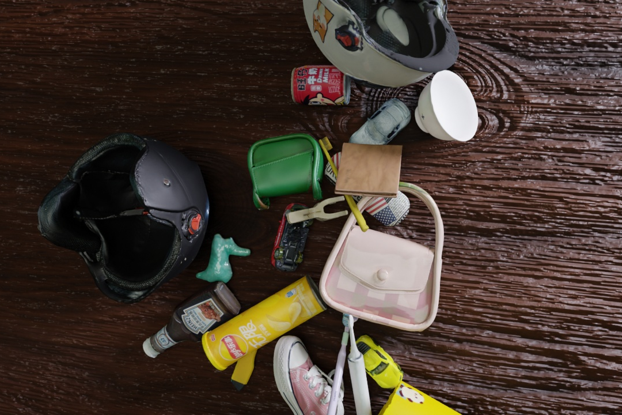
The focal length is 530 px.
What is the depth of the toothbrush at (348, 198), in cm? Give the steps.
Opposite edges: (322, 138), (366, 230)
Physical size parallel to the image plane ≈ 16.8 cm
Size in pixels = sqrt((366 - 322)^2 + (230 - 138)^2) = 102 px
Distance from the camera = focal length * physical size / size in pixels = 530 * 16.8 / 102 = 87.3 cm
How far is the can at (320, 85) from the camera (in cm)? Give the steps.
Opposite edges: (291, 85), (350, 85)
Physical size parallel to the image plane ≈ 10.1 cm
Size in pixels = 350 - 291 = 59 px
Distance from the camera = focal length * physical size / size in pixels = 530 * 10.1 / 59 = 90.7 cm
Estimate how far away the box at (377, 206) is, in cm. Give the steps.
Opposite edges: (326, 165), (405, 216)
Physical size parallel to the image plane ≈ 16.2 cm
Size in pixels = sqrt((405 - 326)^2 + (216 - 165)^2) = 94 px
Distance from the camera = focal length * physical size / size in pixels = 530 * 16.2 / 94 = 91.3 cm
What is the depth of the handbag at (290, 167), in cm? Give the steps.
Opposite edges: (247, 164), (323, 164)
Physical size parallel to the image plane ≈ 13.0 cm
Size in pixels = 323 - 247 = 76 px
Distance from the camera = focal length * physical size / size in pixels = 530 * 13.0 / 76 = 90.7 cm
